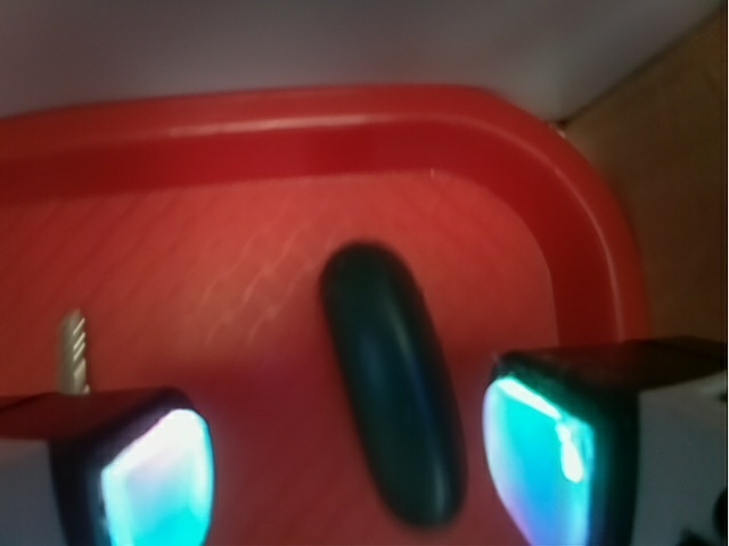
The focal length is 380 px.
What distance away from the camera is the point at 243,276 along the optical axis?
4.05 inches

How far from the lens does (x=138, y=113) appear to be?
0.288 feet

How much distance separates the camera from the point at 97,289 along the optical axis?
0.099 m

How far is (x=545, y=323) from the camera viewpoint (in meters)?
0.109

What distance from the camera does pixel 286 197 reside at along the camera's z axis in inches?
4.15

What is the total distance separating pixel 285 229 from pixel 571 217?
3.08 inches

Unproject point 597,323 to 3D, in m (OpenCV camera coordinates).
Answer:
(0.067, 0.012, 0.097)

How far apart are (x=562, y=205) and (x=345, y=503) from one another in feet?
0.331

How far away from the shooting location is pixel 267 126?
0.090 metres

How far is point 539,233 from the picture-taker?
110 mm

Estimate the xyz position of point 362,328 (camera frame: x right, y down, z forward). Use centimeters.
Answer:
(0.4, 1.2, 8.8)

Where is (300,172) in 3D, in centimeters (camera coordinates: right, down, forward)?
(-1.3, -3.0, 10.4)

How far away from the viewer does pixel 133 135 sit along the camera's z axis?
3.42 inches

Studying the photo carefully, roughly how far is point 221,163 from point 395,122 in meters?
0.046

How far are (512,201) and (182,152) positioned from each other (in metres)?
0.092

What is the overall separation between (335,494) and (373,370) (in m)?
0.041

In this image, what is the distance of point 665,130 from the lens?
0.083 metres
